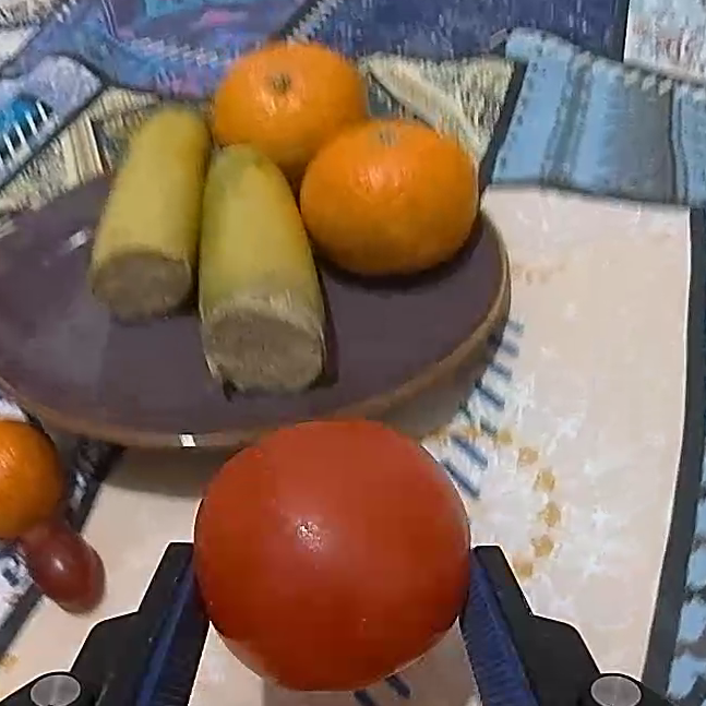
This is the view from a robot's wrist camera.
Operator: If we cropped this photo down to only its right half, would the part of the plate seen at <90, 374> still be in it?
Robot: no
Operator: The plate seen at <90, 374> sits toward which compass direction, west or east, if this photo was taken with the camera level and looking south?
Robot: east
